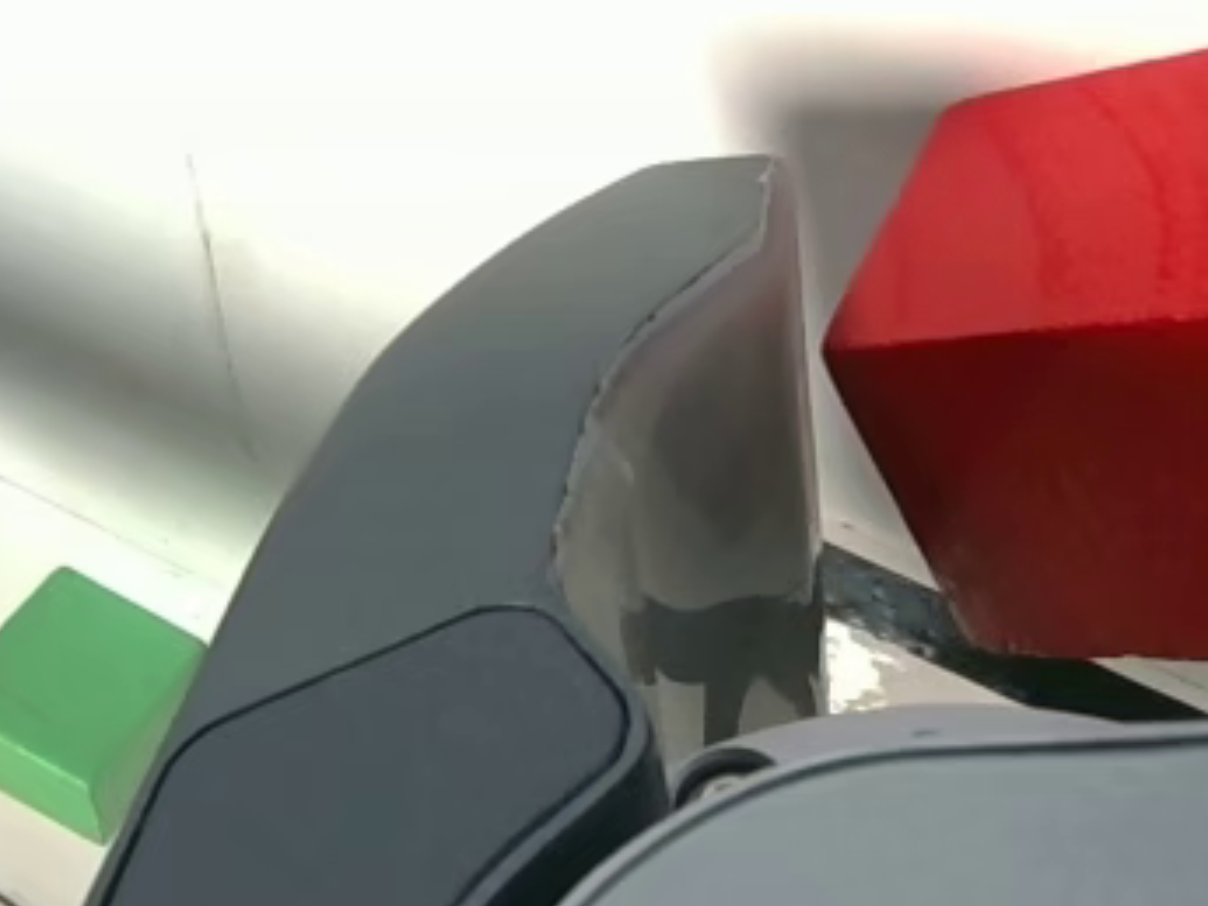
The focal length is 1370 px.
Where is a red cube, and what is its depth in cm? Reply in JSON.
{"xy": [1157, 348], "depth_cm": 9.9}
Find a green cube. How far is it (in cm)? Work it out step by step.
Position in the image: (71, 694)
Edge pixels: (8, 795), (121, 594)
Size in the image = √((121 − 8)² + (795 − 594)²) = 231 px
True size ≈ 5.0 cm
Depth = focal length × true size / size in the image = 1370 × 5.0 / 231 = 29.7 cm
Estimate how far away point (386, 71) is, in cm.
17.0
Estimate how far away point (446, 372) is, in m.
0.092
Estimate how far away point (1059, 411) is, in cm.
10.6
